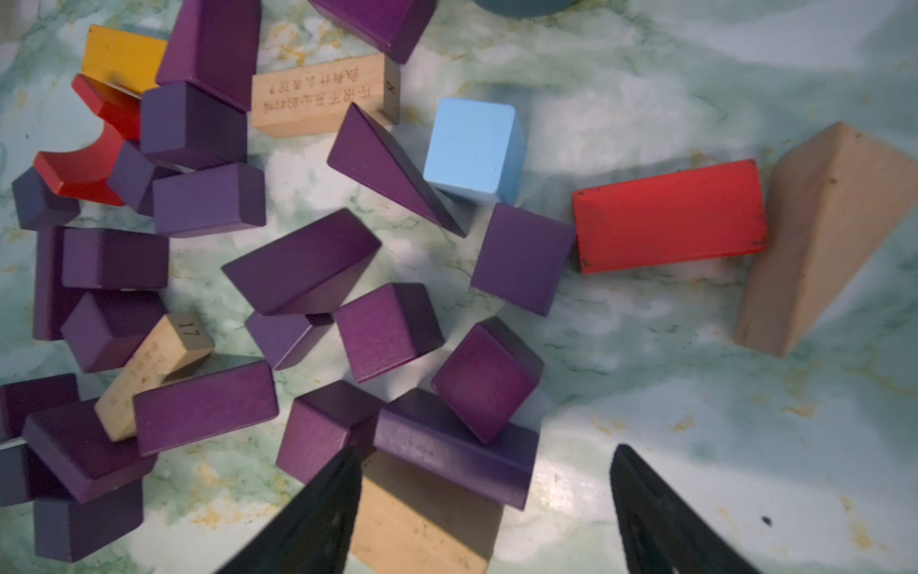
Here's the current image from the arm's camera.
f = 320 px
How is the purple bar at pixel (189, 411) positioned relative to the gripper's fingertips? Answer with x, y, z in centimeters, where the camera axes are x right, y down, z forward.
(-14.6, 1.1, 6.6)

